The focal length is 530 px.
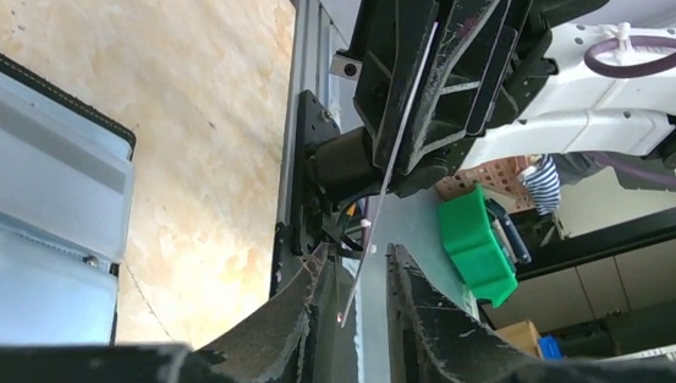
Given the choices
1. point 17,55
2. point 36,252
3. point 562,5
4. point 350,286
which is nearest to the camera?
point 36,252

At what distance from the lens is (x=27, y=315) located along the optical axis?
0.206m

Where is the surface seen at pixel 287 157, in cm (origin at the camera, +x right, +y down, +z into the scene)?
(-4.4, -3.0, 47.2)

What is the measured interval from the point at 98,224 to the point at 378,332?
332 millimetres

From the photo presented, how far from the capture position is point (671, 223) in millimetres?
4250

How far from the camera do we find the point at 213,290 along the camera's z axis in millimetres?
324

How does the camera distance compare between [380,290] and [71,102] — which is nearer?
[71,102]

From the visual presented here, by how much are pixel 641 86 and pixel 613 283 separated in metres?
4.636

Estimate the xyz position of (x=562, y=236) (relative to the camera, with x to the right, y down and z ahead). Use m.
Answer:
(2.021, 0.406, 4.649)

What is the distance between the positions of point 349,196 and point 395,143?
295mm

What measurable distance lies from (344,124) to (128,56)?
340 millimetres

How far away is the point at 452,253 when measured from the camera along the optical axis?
2.782 feet

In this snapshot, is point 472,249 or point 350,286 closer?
point 350,286

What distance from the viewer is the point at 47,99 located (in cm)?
24.7

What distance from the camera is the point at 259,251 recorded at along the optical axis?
38.4 cm

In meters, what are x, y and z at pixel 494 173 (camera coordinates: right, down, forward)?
(0.269, -0.032, 0.896)

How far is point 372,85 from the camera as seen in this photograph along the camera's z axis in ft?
0.782

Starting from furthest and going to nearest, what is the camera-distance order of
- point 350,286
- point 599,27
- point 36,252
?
point 350,286, point 599,27, point 36,252

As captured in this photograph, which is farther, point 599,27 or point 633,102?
point 633,102

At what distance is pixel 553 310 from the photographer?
4614mm

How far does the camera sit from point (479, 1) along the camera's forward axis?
19.6 centimetres

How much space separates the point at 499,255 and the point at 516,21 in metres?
0.651

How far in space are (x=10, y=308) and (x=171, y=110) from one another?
0.174 meters
